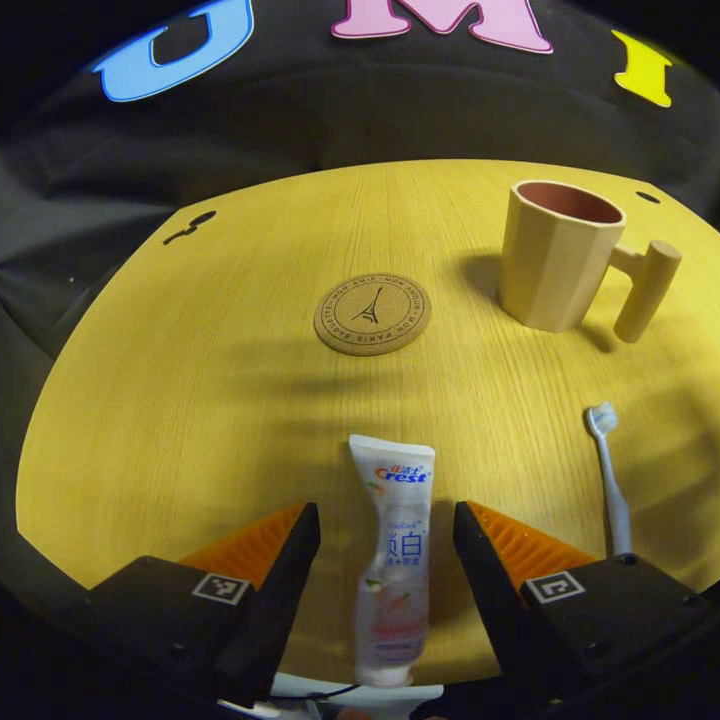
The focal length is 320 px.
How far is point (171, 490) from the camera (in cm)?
16.3
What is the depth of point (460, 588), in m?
0.117
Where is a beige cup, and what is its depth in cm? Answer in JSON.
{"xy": [567, 223], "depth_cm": 13.1}
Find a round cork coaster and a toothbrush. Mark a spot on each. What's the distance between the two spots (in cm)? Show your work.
Round cork coaster: at (375, 311), depth ~ 23.3 cm
Toothbrush: at (602, 416), depth ~ 15.0 cm
Gap in the image plane ~ 15.2 cm
Depth gap = 23.3 - 15.0 = 8.3 cm
Straight-line distance = sqrt(gap in the image plane**2 + depth gap**2) = sqrt(15.2**2 + 8.3**2) = 17.3 cm
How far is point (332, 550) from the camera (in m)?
0.138
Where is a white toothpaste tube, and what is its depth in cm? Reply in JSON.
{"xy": [393, 466], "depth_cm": 14.3}
